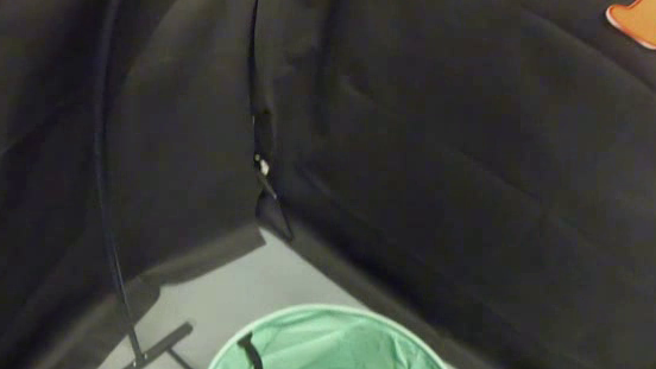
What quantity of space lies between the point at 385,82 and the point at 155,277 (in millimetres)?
721

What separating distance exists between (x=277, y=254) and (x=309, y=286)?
0.14 m

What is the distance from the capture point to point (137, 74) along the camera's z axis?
0.65m

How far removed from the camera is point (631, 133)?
545 mm

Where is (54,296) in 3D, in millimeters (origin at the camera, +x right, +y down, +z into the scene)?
(-571, 205, 602)

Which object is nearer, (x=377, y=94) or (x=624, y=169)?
(x=624, y=169)

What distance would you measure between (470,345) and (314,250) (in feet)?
1.80

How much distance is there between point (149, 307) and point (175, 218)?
0.849 feet

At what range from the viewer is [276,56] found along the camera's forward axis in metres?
0.87

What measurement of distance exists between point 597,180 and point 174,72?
86.9 cm

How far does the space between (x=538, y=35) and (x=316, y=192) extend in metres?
0.68

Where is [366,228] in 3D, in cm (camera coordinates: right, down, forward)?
(9.8, 12.6, 95.7)

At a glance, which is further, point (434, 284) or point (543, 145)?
point (434, 284)

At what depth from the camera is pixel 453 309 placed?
0.91 m

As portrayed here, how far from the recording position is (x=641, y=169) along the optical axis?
555mm

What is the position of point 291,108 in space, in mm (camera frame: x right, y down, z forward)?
(-90, -217, 926)

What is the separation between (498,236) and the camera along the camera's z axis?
77.2 cm

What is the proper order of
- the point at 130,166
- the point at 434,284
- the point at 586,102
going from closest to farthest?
the point at 586,102, the point at 130,166, the point at 434,284

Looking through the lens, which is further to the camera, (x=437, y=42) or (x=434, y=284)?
(x=434, y=284)

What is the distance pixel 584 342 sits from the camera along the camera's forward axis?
729mm

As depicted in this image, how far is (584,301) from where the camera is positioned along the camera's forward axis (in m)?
0.70

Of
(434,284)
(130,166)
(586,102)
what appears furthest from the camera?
(434,284)

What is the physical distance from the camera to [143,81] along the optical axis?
667 mm
